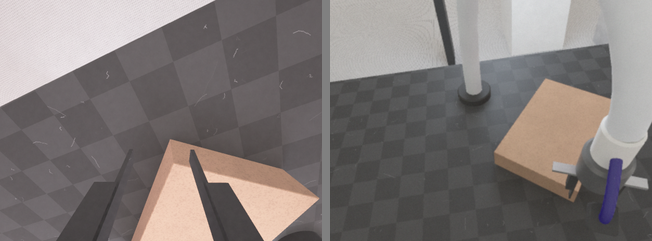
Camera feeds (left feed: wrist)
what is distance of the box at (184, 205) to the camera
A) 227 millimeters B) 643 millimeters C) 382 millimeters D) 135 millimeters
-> D) 135 millimeters
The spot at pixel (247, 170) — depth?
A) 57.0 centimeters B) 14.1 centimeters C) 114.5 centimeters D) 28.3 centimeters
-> B) 14.1 centimeters
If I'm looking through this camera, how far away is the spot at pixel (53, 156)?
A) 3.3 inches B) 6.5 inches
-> B) 6.5 inches
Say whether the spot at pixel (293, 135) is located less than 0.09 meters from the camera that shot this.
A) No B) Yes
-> A) No
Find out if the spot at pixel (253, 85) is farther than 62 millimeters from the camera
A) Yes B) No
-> A) Yes
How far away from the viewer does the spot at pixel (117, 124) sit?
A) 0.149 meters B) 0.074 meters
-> A) 0.149 meters
